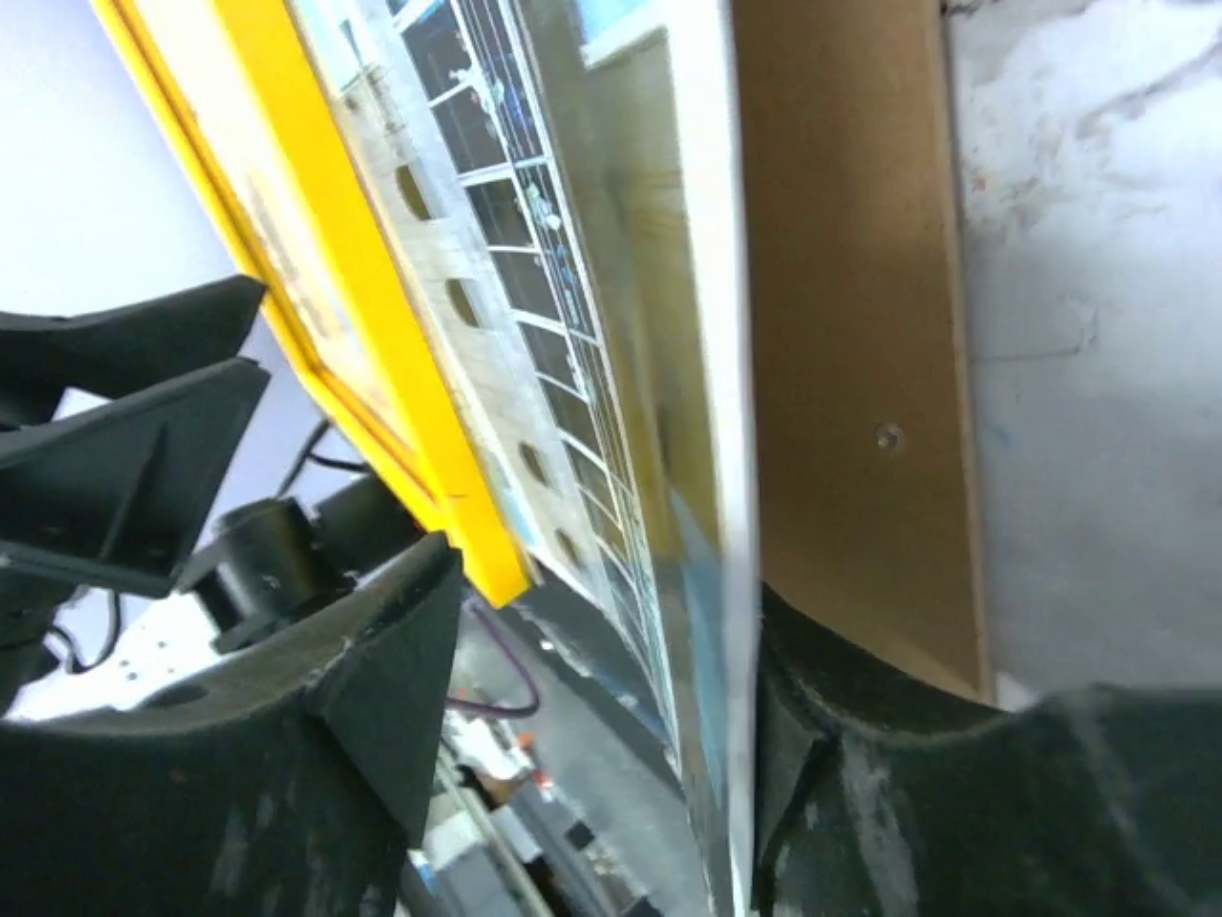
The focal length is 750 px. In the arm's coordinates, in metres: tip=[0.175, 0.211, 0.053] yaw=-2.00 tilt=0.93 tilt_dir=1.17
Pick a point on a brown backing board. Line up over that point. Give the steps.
Brown backing board: pixel (867, 526)
Going straight down, the gripper lands at: (720, 476)
Offset right in the image ≈ 0.034 m
Offset up in the image ≈ 0.018 m (as if seen from straight overhead; perspective puts the point's pixel below the landing spot)
Image right, in the arm's axes = (cos(yaw), sin(yaw)) = (cos(-2.00), sin(-2.00)) = (-0.416, -0.909)
Image up, in the arm's axes = (-sin(yaw), cos(yaw)) = (0.909, -0.416)
Move = offset right · image right + offset up · image up = 0.034 · (-0.416, -0.909) + 0.018 · (0.909, -0.416) = (0.002, -0.038) m
Goal = tip + move = (0.175, 0.211) + (0.002, -0.038) = (0.177, 0.173) m
Distance to move = √(0.002² + (-0.038)²) = 0.038 m
Lined up before the move (within 0.02 m)? 0.038 ≥ 0.02, so no
